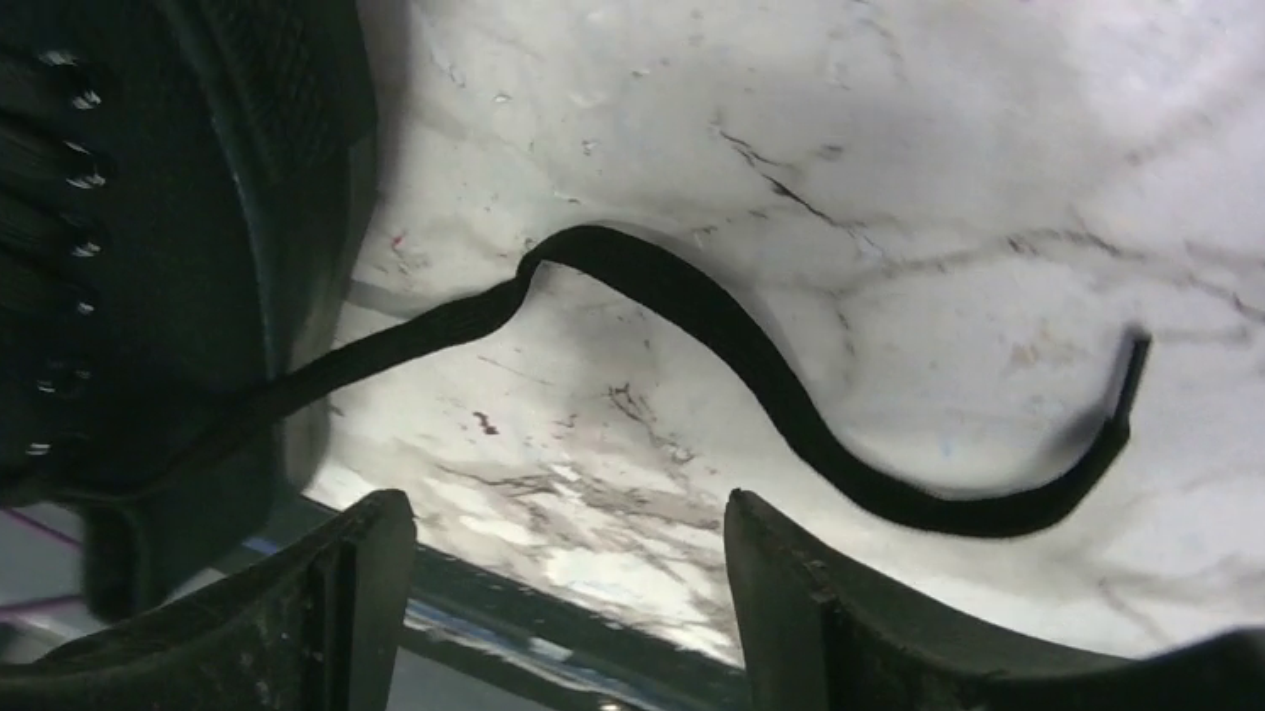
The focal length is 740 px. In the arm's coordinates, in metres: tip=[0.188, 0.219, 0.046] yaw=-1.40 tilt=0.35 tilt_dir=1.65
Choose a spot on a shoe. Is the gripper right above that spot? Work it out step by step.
Shoe: at (126, 139)
Where the gripper would land: (622, 384)
Error right in the picture ≈ -0.064 m
Error up in the picture ≈ 0.072 m
Picture right, in the arm's axes = (cos(yaw), sin(yaw)) = (cos(-1.40), sin(-1.40)) = (0.170, -0.985)
Picture up, in the arm's axes = (-sin(yaw), cos(yaw)) = (0.985, 0.170)
Move = error right · picture right + error up · picture up = -0.064 · (0.170, -0.985) + 0.072 · (0.985, 0.170) = (0.060, 0.075) m
Target = tip + move = (0.188, 0.219) + (0.060, 0.075) = (0.248, 0.294) m
Length of the move = √(0.060² + 0.075²) = 0.096 m
Lined up (within 0.02 m)? 0.096 ≥ 0.02, so no
